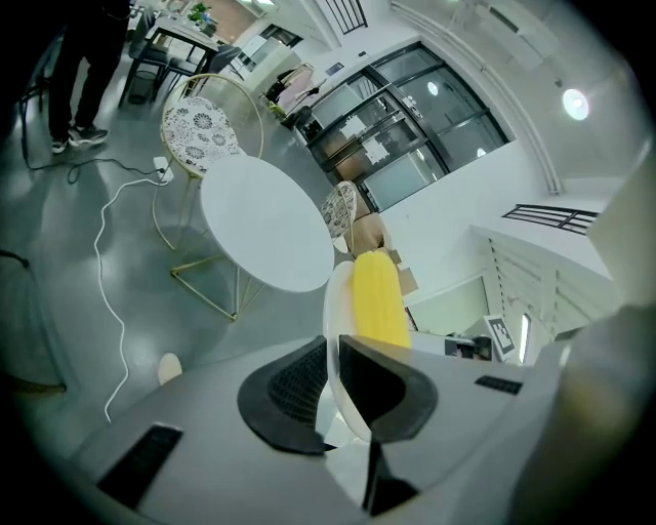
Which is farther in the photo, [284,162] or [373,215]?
[373,215]

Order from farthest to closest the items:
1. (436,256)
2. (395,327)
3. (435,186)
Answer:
1. (436,256)
2. (435,186)
3. (395,327)

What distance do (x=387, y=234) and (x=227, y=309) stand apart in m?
2.98

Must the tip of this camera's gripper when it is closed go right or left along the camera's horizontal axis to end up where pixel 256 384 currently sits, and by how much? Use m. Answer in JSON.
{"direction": "left", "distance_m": 0.039}

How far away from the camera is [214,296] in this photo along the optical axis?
2.373 ft

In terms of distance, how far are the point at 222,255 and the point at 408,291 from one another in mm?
3823

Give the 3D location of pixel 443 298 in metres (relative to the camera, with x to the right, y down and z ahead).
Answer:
(2.837, 0.914, 3.337)

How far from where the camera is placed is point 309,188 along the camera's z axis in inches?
105.51

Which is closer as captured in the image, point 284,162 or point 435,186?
point 284,162

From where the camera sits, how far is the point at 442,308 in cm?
339.4

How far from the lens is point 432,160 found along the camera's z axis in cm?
282.5

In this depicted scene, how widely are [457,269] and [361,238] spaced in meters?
2.56

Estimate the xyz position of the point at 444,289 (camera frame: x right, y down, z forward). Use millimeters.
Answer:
(2803, 668, 3281)

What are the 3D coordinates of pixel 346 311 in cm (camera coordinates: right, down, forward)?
(1.5, 4.3, 13.3)

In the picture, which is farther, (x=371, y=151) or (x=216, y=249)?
(x=371, y=151)

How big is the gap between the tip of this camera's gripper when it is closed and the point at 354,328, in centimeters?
2.5

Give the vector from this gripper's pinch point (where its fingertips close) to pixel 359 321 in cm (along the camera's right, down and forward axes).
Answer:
(1.8, -0.1, 2.2)

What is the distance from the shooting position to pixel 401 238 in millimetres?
3304

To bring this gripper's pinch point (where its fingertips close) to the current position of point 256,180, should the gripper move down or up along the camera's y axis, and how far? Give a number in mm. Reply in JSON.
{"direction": "up", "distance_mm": 307}

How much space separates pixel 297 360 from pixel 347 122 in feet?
15.29

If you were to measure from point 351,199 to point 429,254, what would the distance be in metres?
3.15

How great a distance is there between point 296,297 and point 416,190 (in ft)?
11.71

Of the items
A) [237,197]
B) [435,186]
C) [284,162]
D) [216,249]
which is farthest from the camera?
[435,186]

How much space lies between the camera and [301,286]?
391 mm

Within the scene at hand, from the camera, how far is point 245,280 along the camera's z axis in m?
0.91

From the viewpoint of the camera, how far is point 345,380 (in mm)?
95

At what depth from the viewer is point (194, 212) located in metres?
0.78
